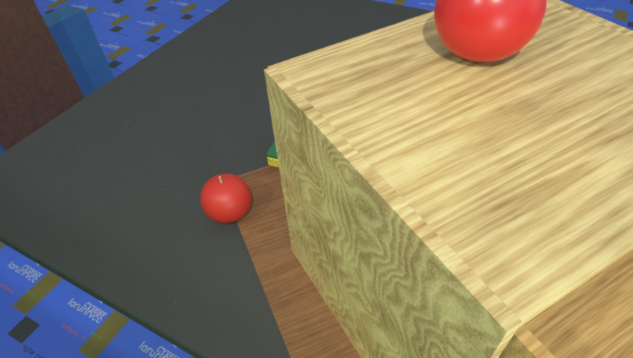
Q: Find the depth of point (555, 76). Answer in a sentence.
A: It's about 332 millimetres away.
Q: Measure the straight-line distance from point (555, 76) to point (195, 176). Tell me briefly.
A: ~495 millimetres
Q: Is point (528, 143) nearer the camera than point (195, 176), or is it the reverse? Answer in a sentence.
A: Point (528, 143) is closer.
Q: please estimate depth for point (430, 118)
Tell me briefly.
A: Estimated at 304 millimetres.
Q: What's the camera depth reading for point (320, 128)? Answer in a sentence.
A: The camera is 301 millimetres from point (320, 128).
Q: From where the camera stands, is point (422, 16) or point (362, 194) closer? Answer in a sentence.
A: That's point (362, 194).
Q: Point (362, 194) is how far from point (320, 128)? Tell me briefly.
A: Approximately 57 millimetres.
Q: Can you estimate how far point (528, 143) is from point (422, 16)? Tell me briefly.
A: Somewhere around 191 millimetres.
